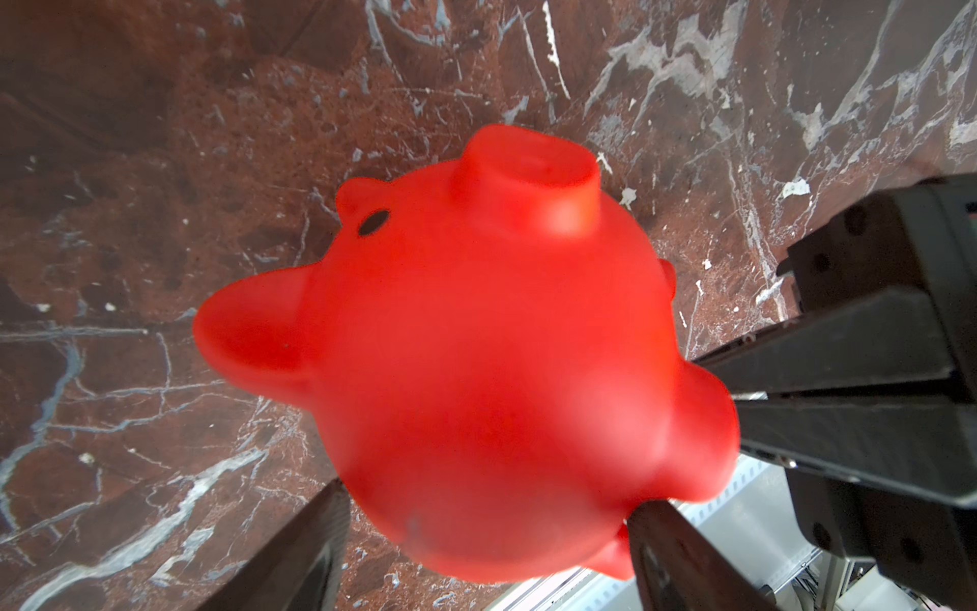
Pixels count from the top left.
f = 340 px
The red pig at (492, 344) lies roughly 54 mm from the fingertips.
